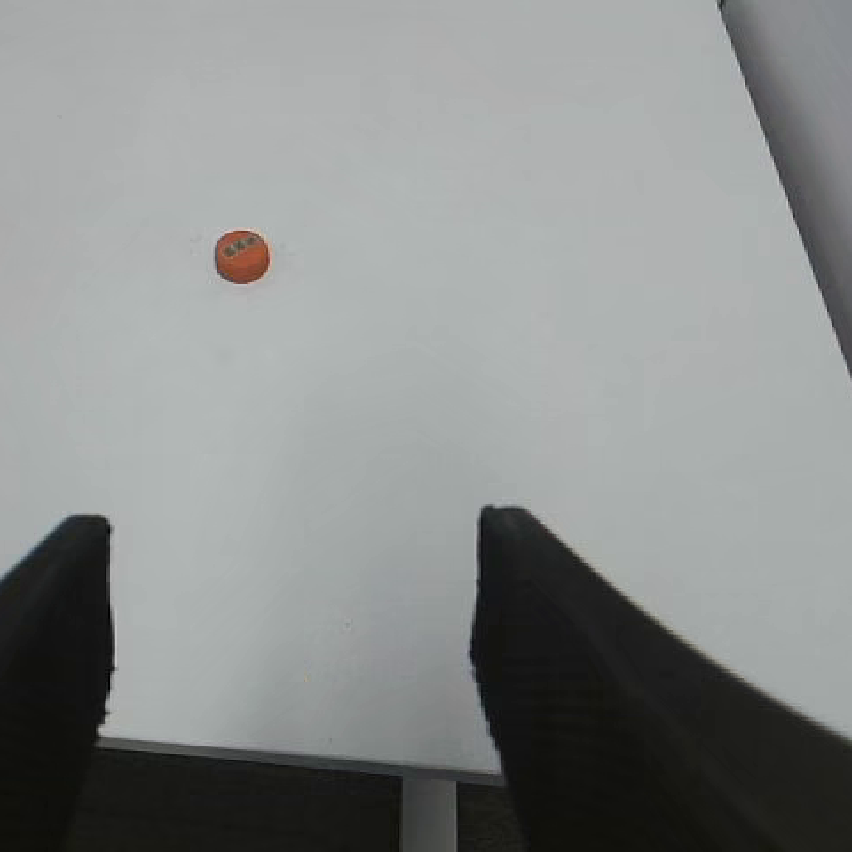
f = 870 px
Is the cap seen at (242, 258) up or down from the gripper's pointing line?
down
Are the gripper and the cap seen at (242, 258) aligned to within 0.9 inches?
Nope.
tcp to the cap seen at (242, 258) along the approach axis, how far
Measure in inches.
13.7
